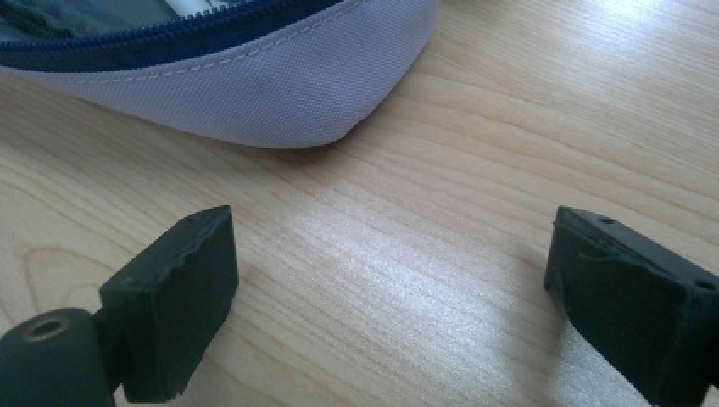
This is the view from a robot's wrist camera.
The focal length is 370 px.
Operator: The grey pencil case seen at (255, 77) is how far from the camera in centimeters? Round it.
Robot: 9 cm
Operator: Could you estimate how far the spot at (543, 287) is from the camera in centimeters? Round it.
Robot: 10 cm
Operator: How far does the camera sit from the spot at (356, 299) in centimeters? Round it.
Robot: 10 cm
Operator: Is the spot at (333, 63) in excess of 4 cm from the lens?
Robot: Yes
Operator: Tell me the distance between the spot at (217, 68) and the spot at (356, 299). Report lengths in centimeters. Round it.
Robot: 7 cm
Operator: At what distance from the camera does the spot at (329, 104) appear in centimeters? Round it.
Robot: 10 cm
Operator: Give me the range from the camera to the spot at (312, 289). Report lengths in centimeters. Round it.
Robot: 10 cm
